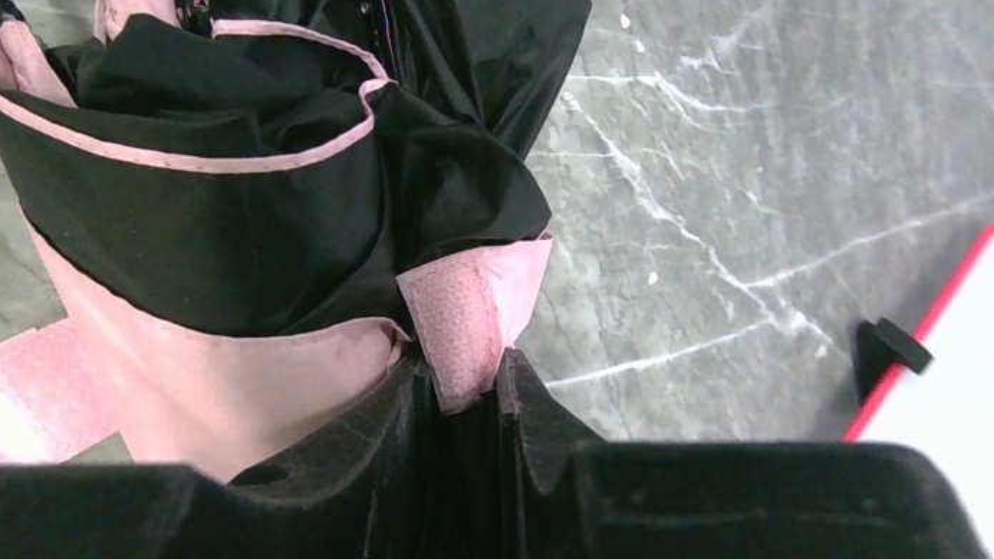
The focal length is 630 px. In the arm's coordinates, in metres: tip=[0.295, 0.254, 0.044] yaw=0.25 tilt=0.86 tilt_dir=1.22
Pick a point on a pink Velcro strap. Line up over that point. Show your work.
Pink Velcro strap: at (470, 292)
Spot straight below the gripper: (397, 323)
Offset right in the picture ≈ -0.011 m (measured parallel to the ground, though from here the point appears right of the landing spot)
Offset up in the picture ≈ 0.021 m
Picture right, in the arm's axes = (cos(yaw), sin(yaw)) = (cos(0.25), sin(0.25)) = (0.969, 0.247)
Picture up, in the arm's axes = (-sin(yaw), cos(yaw)) = (-0.247, 0.969)
Move = offset right × picture right + offset up × picture up = -0.011 × (0.969, 0.247) + 0.021 × (-0.247, 0.969) = (-0.016, 0.018) m
Target = tip + move = (0.295, 0.254) + (-0.016, 0.018) = (0.279, 0.272) m
Distance to move = √((-0.016)² + 0.018²) = 0.024 m
Lined up before the move (within 0.02 m)? 0.024 ≥ 0.02, so no
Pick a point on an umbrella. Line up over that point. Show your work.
Umbrella: at (263, 150)
Spot straight below the gripper: (397, 323)
Offset right in the picture ≈ -0.053 m
Offset up in the picture ≈ 0.049 m
Picture right, in the arm's axes = (cos(yaw), sin(yaw)) = (cos(0.25), sin(0.25)) = (0.969, 0.247)
Picture up, in the arm's axes = (-sin(yaw), cos(yaw)) = (-0.247, 0.969)
Move = offset right × picture right + offset up × picture up = -0.053 × (0.969, 0.247) + 0.049 × (-0.247, 0.969) = (-0.063, 0.034) m
Target = tip + move = (0.295, 0.254) + (-0.063, 0.034) = (0.232, 0.288) m
Distance to move = √((-0.063)² + 0.034²) = 0.072 m
Lined up before the move (within 0.02 m)? 0.072 ≥ 0.02, so no
